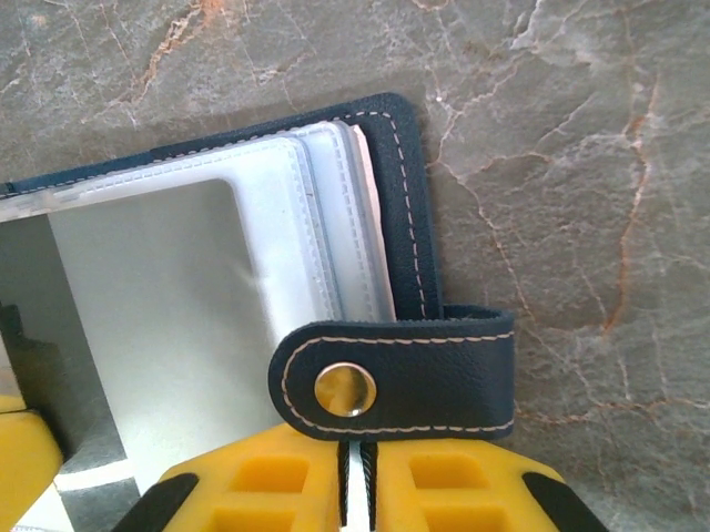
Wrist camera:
Question: How far is point [222, 212] located from the grey marble table seen at [555, 165]?
(1) 6 cm
(2) 11 cm
Answer: 1

Question: Let me know the depth of point [262, 226].
(1) 6 cm
(2) 9 cm
(3) 13 cm
Answer: 2

Question: Say the depth of the navy stitched card holder seen at [401, 201].
(1) 3 cm
(2) 13 cm
(3) 5 cm
(4) 8 cm
Answer: 4

Question: i need the depth for the grey marble table seen at [555, 165]
(1) 5 cm
(2) 8 cm
Answer: 2

Question: depth of point [213, 327]
(1) 10 cm
(2) 4 cm
(3) 7 cm
Answer: 1

Question: When you look at this photo, can you tell me which of the two, point [274, 368] or point [222, 212], is positioned farther away from the camera that took it?
(1) point [222, 212]
(2) point [274, 368]
Answer: 1

Question: From the navy stitched card holder seen at [401, 201], how far is point [213, 327]?
(1) 5 cm
(2) 3 cm
Answer: 1

Question: What is the distance between the camera and point [456, 42]?
(1) 4 cm
(2) 2 cm
(3) 15 cm
(4) 8 cm
Answer: 4

